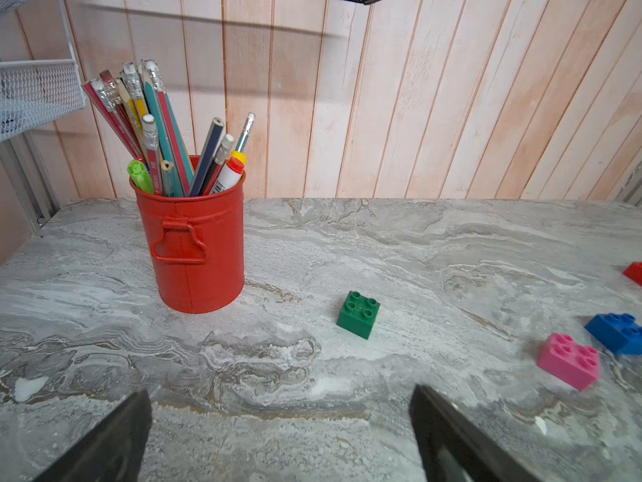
Prompt: On the horizontal interval spanning the centers of the pink brick at (x=567, y=360) and the dark green brick at (x=358, y=310), which end, left or right, is the pink brick at (x=567, y=360) at?
A: left
B: right
Response: B

Prompt: Is the dark green brick at (x=358, y=310) inside a full-height crop that spans from the image's left edge to the gripper?
A: no
B: yes
Response: A

